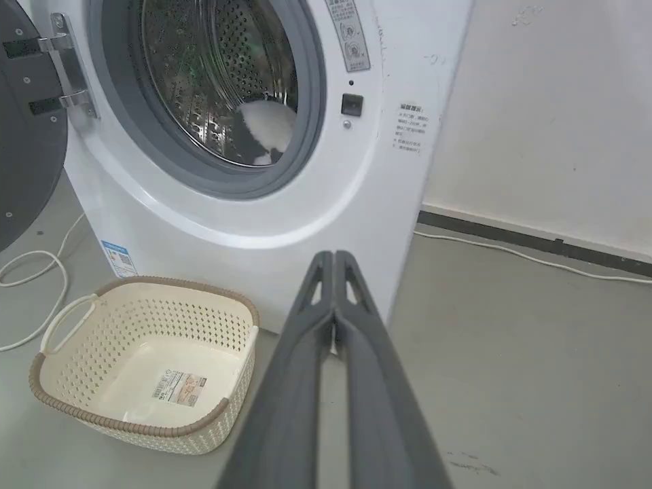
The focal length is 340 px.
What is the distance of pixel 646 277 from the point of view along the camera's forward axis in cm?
85.8

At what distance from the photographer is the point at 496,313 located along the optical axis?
764mm

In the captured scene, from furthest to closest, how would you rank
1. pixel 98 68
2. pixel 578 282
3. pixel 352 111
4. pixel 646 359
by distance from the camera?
pixel 578 282, pixel 646 359, pixel 98 68, pixel 352 111

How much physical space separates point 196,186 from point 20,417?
50.0cm

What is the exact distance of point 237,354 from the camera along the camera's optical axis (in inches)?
24.87

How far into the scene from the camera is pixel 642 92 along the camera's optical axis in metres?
0.646

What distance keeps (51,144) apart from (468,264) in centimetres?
90.8

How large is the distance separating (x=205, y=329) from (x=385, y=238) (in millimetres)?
409

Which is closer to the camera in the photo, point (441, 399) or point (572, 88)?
point (441, 399)

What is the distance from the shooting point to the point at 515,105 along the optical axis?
74.1cm

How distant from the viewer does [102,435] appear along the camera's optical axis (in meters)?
0.525

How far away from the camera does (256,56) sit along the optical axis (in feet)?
2.377

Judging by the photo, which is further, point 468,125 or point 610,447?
point 468,125

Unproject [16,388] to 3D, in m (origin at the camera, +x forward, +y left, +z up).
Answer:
(0.574, 0.562, -0.263)

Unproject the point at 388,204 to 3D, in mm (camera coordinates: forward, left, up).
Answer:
(393, -74, 48)

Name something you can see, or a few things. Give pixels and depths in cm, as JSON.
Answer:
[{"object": "basket", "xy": [97, 299], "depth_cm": 55.6}]

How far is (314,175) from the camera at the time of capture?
42.9 cm

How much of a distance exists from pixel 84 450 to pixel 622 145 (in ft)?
3.924
